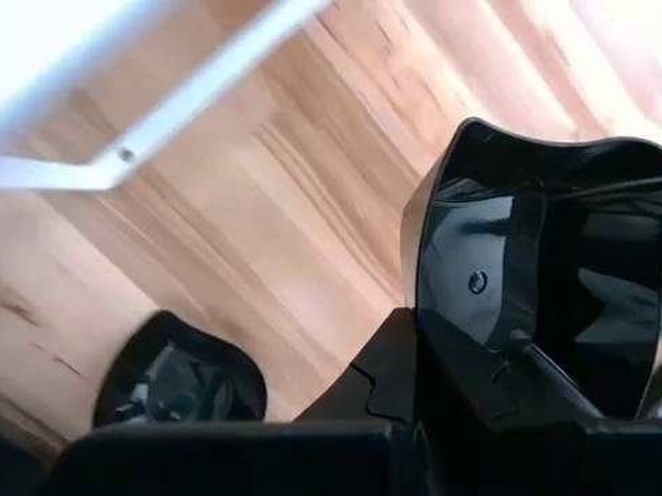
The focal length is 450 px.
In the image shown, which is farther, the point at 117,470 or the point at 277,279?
the point at 277,279

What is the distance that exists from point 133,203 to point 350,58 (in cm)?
15.0

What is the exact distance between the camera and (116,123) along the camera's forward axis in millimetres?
254

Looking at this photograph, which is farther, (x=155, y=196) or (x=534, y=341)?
(x=155, y=196)

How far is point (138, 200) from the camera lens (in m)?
0.259

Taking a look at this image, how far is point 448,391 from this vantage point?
70 mm

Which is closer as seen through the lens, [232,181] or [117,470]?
[117,470]

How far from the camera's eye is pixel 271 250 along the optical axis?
271 millimetres

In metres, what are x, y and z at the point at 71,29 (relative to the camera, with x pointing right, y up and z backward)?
(-0.135, 0.114, -0.246)

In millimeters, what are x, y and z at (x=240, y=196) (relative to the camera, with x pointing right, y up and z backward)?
(-52, 30, -266)

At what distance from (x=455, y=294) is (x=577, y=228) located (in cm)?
4.5

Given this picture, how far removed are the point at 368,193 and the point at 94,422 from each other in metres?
0.206

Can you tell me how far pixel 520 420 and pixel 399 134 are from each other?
239 millimetres

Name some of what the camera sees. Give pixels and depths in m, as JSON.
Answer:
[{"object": "black bin", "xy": [549, 262], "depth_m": 0.137}]

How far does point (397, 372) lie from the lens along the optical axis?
70mm

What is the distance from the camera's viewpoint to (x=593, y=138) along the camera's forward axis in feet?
0.949

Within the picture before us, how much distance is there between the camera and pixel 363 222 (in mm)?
276

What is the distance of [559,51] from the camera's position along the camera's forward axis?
0.280 metres
